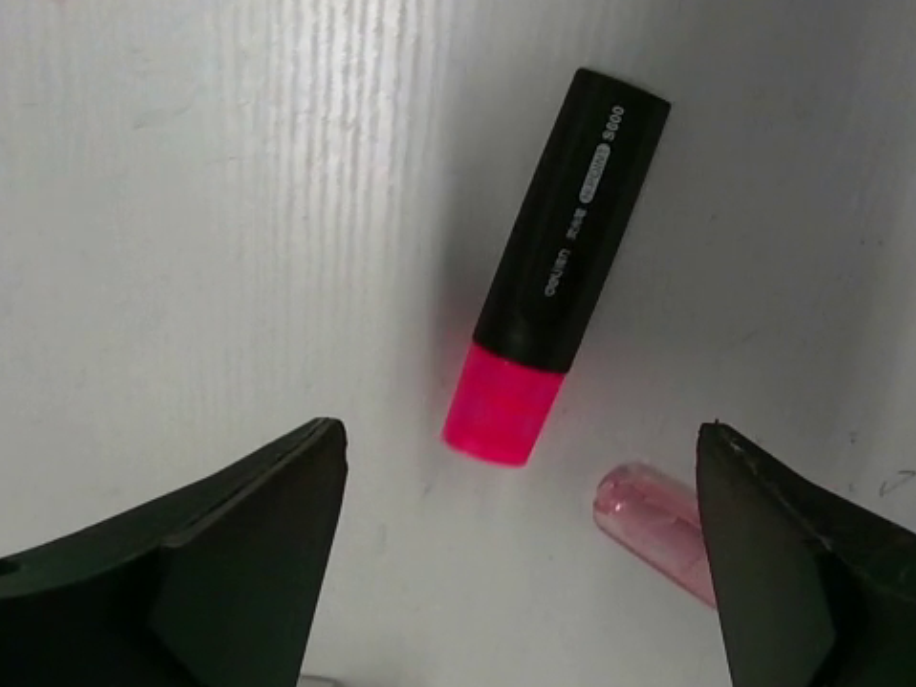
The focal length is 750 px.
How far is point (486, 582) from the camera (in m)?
0.25
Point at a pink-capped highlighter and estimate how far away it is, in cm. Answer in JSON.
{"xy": [603, 144], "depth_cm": 17.3}
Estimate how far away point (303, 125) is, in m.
0.18
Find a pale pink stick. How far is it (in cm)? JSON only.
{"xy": [645, 509], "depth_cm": 22.3}
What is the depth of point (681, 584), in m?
0.23
